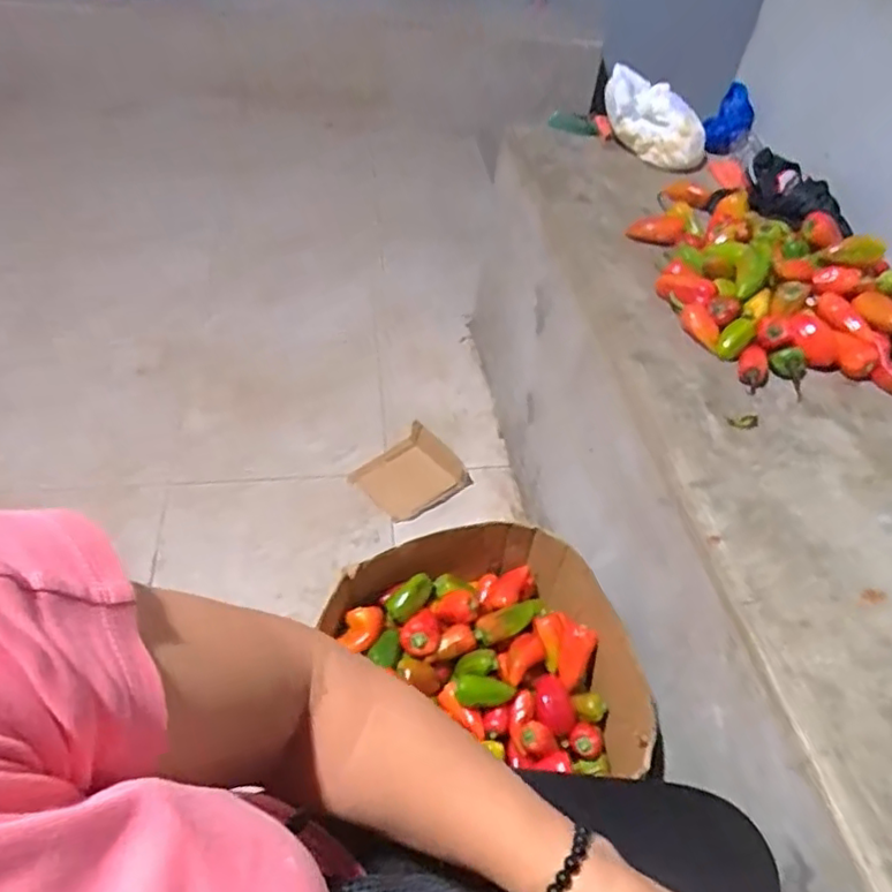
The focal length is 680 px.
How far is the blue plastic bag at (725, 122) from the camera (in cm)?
122.8
